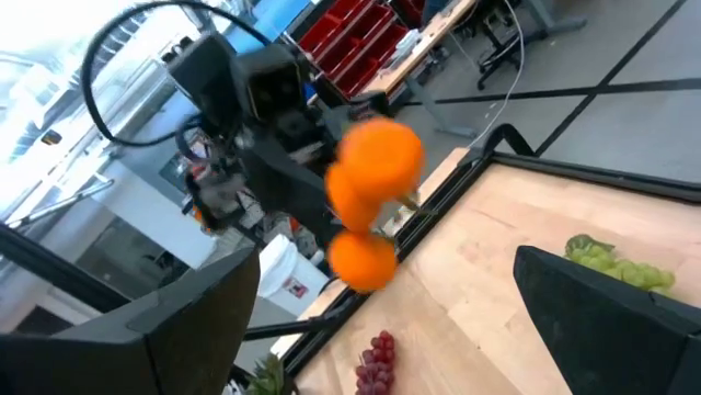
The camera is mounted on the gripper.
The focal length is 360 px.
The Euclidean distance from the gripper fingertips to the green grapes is 390 millimeters.
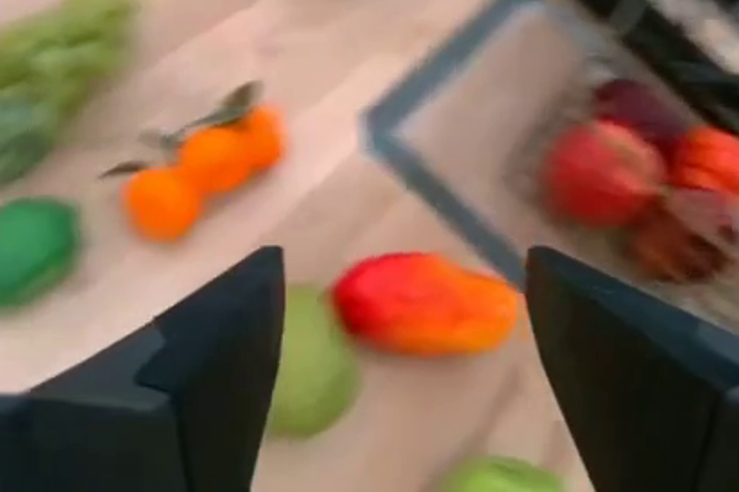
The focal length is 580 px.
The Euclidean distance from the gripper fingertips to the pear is 193 millimeters.
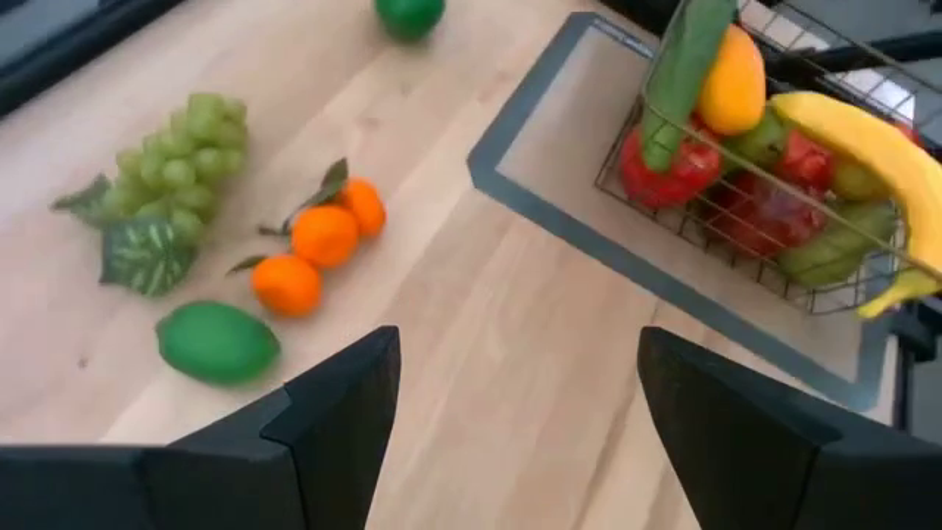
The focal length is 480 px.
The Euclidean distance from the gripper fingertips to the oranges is 229 millimeters.
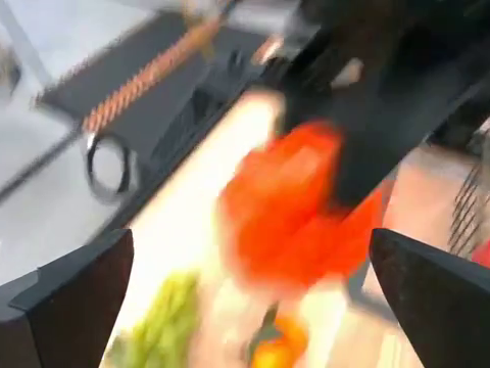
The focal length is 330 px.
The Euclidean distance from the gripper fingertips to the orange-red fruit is 33 millimeters.
